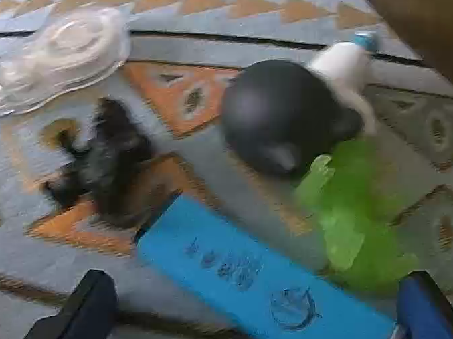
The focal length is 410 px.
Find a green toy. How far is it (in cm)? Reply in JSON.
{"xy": [338, 191], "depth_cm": 11.3}
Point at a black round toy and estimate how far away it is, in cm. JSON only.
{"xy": [282, 116], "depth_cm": 11.7}
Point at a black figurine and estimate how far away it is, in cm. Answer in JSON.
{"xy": [104, 170], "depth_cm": 12.3}
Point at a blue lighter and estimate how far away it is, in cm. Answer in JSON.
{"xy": [275, 299], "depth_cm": 10.4}
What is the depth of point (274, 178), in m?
0.140
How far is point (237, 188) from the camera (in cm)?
13.8
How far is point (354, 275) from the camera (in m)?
0.107
